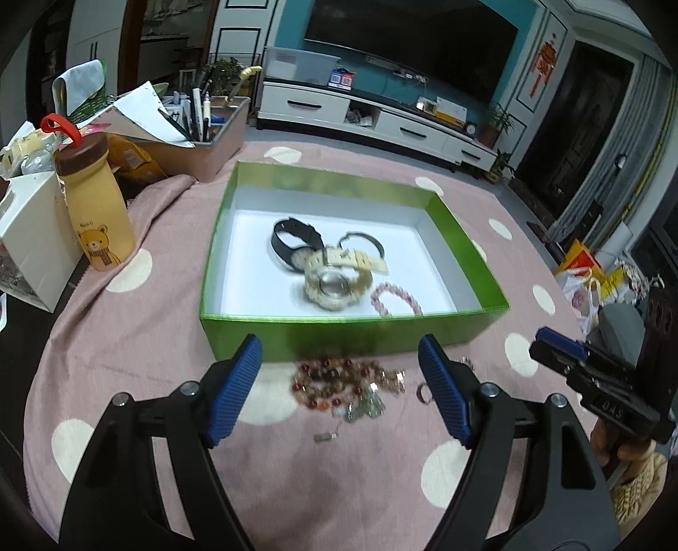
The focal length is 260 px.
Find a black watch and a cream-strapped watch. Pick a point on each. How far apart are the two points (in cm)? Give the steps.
Black watch: pixel (295, 257), depth ≈ 26.0 cm
Cream-strapped watch: pixel (328, 285), depth ≈ 25.3 cm
Gap in the image plane ≈ 4.4 cm
Depth gap = 26.0 - 25.3 = 0.7 cm
Total distance = sqrt(gap in the image plane^2 + depth gap^2) = sqrt(4.4^2 + 0.7^2) = 4.5 cm
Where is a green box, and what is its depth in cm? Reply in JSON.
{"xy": [288, 337], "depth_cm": 17.2}
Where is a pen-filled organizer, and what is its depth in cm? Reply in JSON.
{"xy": [201, 161], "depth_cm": 32.1}
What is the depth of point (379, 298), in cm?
28.1
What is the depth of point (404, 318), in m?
0.180
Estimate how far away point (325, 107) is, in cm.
154.2
